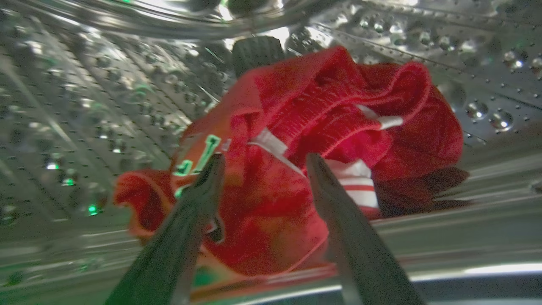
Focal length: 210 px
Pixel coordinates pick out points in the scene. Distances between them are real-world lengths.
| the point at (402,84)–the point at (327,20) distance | 154 millimetres |
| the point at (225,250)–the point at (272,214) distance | 30 millimetres |
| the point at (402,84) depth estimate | 170 millimetres |
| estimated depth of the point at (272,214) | 118 millimetres |
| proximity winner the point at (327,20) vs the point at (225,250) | the point at (225,250) |
